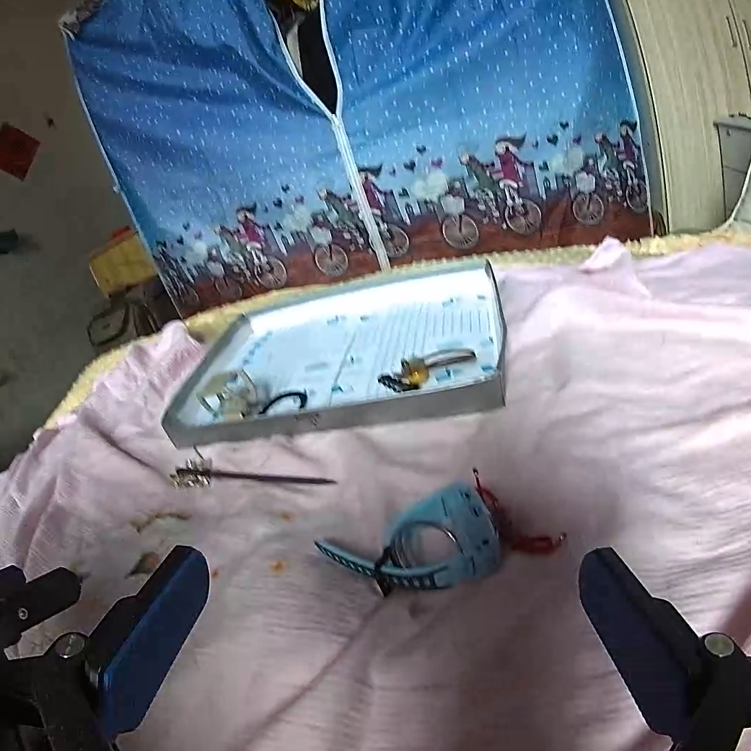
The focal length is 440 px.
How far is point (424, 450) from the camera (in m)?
0.331
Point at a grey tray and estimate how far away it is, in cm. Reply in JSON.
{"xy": [342, 420], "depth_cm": 37.3}
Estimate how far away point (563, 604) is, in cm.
19.7
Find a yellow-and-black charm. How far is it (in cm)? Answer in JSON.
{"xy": [410, 374], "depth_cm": 39.4}
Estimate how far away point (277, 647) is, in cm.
20.7
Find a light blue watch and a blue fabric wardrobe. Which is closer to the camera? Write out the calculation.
Light blue watch: at (452, 534), depth ≈ 23.4 cm
Blue fabric wardrobe: at (365, 102), depth ≈ 89.0 cm
Comparison: 23.4 < 89.0
Closer: light blue watch
